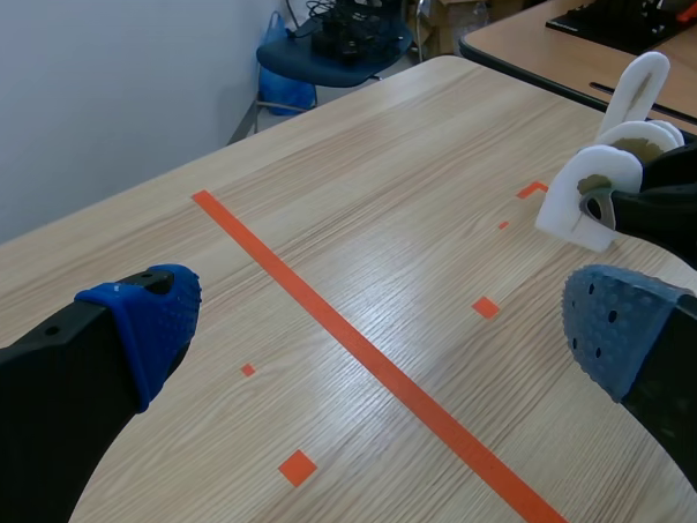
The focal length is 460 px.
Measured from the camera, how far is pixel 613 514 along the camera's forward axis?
0.296m

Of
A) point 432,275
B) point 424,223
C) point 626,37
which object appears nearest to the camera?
point 432,275

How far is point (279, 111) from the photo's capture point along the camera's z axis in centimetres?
209.9

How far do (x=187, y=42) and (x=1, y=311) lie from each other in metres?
1.171

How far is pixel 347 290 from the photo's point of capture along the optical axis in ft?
1.404

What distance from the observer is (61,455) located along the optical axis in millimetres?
73

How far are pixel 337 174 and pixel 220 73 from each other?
1.256 metres

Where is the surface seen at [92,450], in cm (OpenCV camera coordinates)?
(-4.6, 3.4, 8.0)

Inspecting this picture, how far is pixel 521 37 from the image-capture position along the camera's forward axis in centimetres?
83.7

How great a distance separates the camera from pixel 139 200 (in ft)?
1.697

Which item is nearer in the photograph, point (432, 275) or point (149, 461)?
point (149, 461)

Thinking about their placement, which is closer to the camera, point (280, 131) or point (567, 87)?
point (280, 131)

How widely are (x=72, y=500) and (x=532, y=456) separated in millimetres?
320

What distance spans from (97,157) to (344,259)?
33.59 inches

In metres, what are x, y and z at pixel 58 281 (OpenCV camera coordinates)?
(-0.281, 0.019, 0.433)

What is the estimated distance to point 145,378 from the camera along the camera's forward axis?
95 millimetres

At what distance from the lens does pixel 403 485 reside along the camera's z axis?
1.012 feet

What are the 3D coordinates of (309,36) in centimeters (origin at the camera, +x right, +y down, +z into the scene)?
(-13.8, -80.3, 161.8)

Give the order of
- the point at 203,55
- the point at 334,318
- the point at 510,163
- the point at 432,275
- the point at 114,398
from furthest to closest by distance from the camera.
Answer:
1. the point at 203,55
2. the point at 510,163
3. the point at 432,275
4. the point at 334,318
5. the point at 114,398

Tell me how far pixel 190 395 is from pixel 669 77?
0.853 m

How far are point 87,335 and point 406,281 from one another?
372mm

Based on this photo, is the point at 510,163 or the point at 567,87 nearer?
the point at 510,163

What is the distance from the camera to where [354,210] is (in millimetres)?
506
